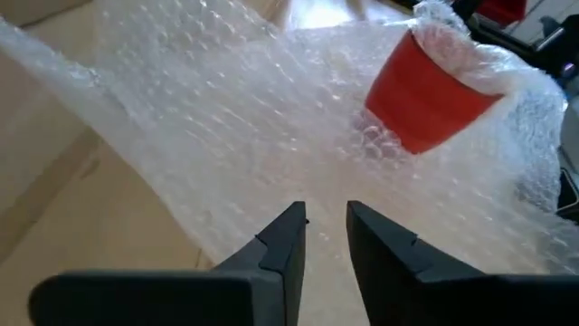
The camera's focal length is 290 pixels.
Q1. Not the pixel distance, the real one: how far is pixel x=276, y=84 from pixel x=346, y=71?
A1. around 9.3cm

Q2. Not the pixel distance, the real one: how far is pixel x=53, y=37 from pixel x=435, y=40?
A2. around 30.1cm

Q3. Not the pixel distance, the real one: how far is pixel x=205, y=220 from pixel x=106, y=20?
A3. around 21.1cm

